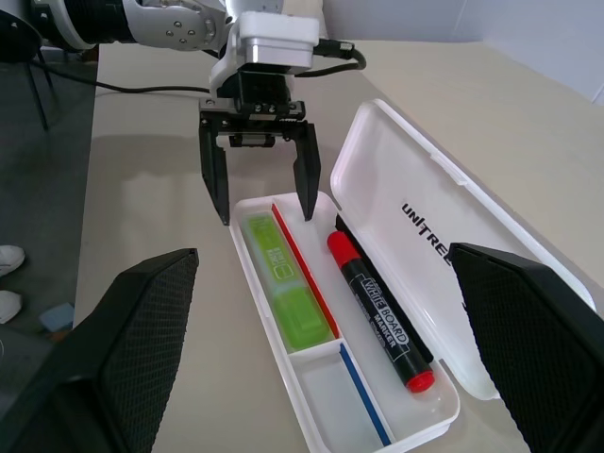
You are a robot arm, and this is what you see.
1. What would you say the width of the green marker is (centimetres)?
Roughly 2.5 cm.
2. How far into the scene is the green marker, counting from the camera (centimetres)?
Roughly 21.2 cm.
